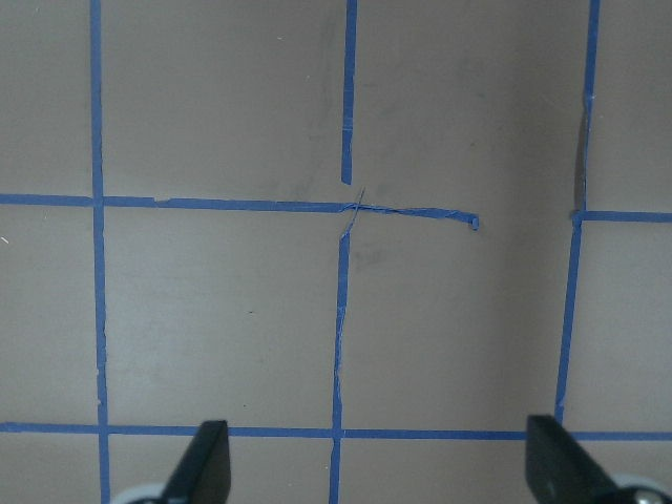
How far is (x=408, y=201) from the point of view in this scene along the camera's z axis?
0.489 meters

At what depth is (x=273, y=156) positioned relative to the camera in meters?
0.480

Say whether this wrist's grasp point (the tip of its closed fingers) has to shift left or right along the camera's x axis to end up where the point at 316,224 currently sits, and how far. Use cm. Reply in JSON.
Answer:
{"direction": "left", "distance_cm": 3.3}

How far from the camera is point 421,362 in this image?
510 millimetres

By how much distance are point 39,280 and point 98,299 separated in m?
0.061

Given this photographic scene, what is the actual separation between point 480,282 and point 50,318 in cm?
43.9

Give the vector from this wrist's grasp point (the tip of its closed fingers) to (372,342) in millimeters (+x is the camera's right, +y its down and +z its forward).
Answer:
(24, 35, 346)

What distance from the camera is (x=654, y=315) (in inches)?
20.12

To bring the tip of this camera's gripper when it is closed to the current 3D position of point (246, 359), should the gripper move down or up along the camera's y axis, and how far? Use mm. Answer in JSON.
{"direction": "down", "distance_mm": 52}

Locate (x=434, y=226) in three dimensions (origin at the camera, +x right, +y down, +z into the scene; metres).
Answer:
(0.098, -0.028, 0.493)

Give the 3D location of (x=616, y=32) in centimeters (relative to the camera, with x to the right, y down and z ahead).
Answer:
(27.4, -21.7, 47.3)

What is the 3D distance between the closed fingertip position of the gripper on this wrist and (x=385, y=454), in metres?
0.396

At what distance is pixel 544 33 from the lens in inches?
18.58

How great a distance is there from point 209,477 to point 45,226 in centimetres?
44.7

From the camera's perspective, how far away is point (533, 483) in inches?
5.52

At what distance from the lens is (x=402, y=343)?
507mm

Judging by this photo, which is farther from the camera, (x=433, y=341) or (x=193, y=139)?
(x=433, y=341)

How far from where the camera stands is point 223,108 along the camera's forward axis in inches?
18.62

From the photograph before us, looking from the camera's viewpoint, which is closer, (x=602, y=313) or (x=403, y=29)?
(x=403, y=29)

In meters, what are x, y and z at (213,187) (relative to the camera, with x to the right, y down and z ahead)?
(-0.122, -0.066, 0.482)

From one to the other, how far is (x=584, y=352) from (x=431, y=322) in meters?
0.167

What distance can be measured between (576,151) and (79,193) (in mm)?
496

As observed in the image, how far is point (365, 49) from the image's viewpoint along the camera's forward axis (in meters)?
0.470

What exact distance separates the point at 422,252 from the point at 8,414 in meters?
0.461
